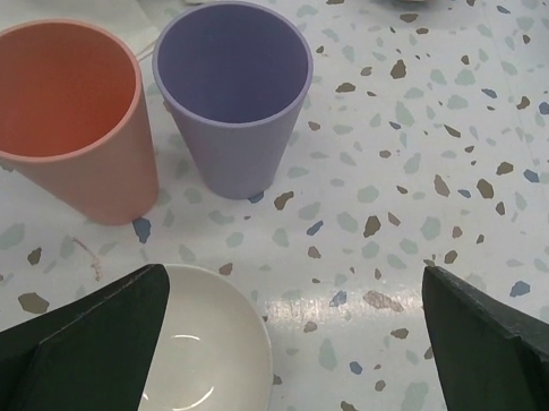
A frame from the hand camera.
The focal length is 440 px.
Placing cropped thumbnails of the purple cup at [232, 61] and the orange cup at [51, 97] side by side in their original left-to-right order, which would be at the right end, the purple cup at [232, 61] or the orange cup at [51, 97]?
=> The purple cup
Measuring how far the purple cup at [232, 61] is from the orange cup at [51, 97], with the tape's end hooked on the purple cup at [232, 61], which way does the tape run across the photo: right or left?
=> Left
